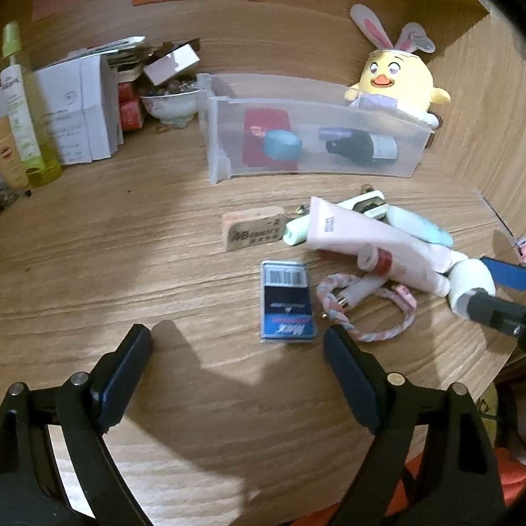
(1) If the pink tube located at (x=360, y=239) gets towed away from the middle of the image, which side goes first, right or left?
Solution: right
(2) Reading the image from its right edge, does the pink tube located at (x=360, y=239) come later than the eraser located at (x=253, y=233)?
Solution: no
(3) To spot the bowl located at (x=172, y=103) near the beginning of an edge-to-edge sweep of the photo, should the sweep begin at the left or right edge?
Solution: left
